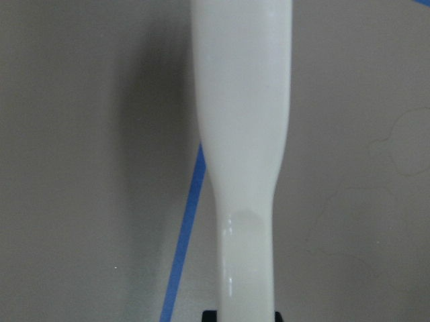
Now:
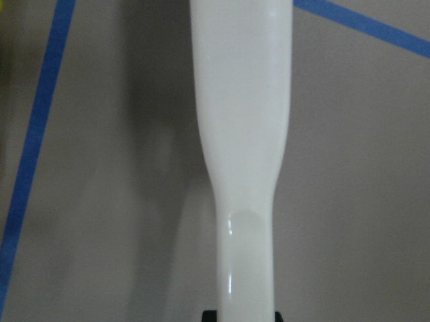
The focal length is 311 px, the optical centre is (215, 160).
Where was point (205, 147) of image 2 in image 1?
moved
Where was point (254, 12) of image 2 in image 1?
moved
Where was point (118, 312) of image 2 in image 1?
out of view
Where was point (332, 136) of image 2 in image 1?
out of view
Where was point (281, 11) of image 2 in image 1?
moved
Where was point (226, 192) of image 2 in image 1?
moved
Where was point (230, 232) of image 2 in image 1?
moved
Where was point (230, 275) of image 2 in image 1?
moved
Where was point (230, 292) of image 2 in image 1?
moved
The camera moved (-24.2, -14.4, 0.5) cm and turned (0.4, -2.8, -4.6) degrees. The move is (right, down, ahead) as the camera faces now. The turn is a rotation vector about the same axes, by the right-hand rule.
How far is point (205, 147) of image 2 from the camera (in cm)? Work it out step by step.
Same point in image 1: it moved, so can't triangulate
Depth by eye: about 11.6 cm
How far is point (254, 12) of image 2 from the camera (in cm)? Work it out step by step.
Same point in image 1: it moved, so can't triangulate
Depth by eye: about 10.7 cm
